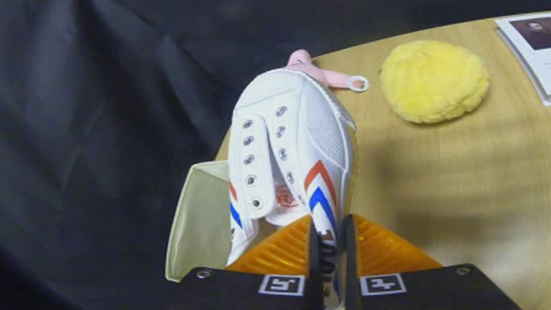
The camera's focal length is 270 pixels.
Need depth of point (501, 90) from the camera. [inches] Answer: 11.5 inches.
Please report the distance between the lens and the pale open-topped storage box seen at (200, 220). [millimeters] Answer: 430 millimeters.
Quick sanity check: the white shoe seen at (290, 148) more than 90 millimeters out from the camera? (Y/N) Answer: Y.
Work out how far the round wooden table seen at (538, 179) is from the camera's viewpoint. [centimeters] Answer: 20.8 centimeters.
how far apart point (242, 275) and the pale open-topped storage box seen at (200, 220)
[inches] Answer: 14.7 inches.
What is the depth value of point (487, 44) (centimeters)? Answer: 32.9 centimeters.
